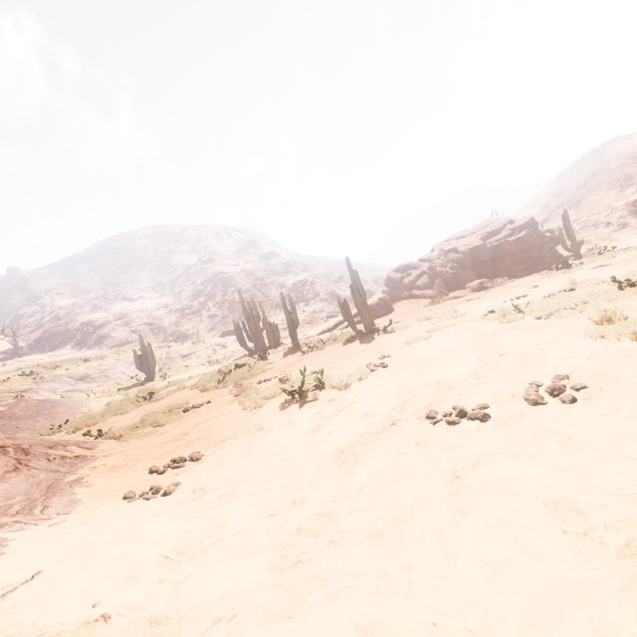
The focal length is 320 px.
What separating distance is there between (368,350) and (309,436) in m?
6.16

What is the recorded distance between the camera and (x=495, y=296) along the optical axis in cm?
1432

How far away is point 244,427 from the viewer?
604cm

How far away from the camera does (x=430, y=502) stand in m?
2.42

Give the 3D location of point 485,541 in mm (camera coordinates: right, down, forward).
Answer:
(1009, 1352, 1927)

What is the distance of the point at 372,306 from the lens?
22984 mm

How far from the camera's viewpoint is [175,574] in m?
2.25

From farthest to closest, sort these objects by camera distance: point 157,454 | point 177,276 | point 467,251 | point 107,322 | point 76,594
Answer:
point 177,276
point 107,322
point 467,251
point 157,454
point 76,594

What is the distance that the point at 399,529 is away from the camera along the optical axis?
227cm

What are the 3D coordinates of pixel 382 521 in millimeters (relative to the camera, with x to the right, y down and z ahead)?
(478, 1508, 2371)

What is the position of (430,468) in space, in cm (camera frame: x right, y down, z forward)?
(101, 135, 286)

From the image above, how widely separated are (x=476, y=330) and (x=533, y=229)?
20.1 m

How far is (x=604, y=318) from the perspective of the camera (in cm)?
550

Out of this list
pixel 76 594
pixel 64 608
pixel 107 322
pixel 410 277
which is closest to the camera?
pixel 64 608

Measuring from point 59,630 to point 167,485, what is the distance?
242 cm

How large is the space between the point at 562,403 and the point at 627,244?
85.4ft

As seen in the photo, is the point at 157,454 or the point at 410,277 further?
the point at 410,277

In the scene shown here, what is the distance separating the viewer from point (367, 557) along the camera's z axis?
2.07 m

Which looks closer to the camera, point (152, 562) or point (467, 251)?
point (152, 562)

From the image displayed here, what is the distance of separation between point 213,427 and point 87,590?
15.7 ft

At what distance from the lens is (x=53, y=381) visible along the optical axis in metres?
27.1

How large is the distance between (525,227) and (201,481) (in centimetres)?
2670

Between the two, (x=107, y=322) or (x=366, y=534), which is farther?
(x=107, y=322)
